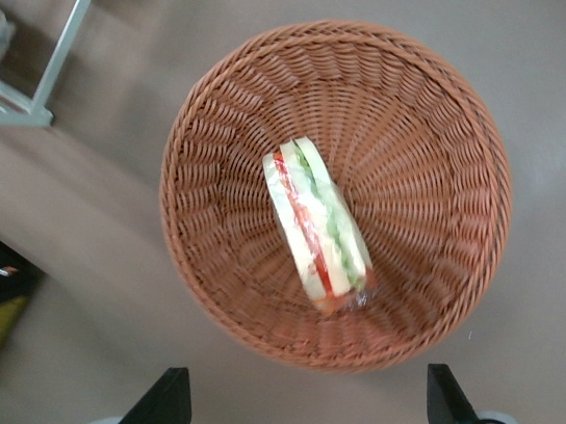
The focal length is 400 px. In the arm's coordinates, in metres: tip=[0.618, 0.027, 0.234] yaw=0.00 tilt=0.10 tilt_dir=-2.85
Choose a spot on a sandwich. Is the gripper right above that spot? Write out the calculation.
Sandwich: pixel (317, 229)
Where the gripper would land: (341, 245)
Gap right in the image ~ -0.019 m
Gap up in the image ~ 0.014 m
Image right, in the arm's axes = (cos(yaw), sin(yaw)) = (cos(0.00), sin(0.00)) = (1.000, 0.000)
Image up, in the arm's axes = (-sin(yaw), cos(yaw)) = (0.000, 1.000)
Move = gap right * image right + gap up * image up = -0.019 * (1.000, 0.000) + 0.014 * (0.000, 1.000) = (-0.019, 0.014) m
Target = tip + move = (0.618, 0.027) + (-0.019, 0.014) = (0.599, 0.041) m
Length of the move = sqrt((-0.019)**2 + 0.014**2) = 0.024 m
Lined up (within 0.02 m)? 0.024 >= 0.02, so no
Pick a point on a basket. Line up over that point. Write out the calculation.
Basket: pixel (438, 177)
Where the gripper would land: (341, 245)
Gap right in the image ~ 0.085 m
Gap up in the image ~ 0.052 m
Image right, in the arm's axes = (cos(yaw), sin(yaw)) = (cos(0.00), sin(0.00)) = (1.000, 0.000)
Image up, in the arm's axes = (-sin(yaw), cos(yaw)) = (0.000, 1.000)
Move = gap right * image right + gap up * image up = 0.085 * (1.000, 0.000) + 0.052 * (0.000, 1.000) = (0.085, 0.052) m
Target = tip + move = (0.618, 0.027) + (0.085, 0.052) = (0.703, 0.079) m
Length of the move = sqrt(0.085**2 + 0.052**2) = 0.100 m
Lined up before moving (within 0.02 m)? 0.100 >= 0.02, so no
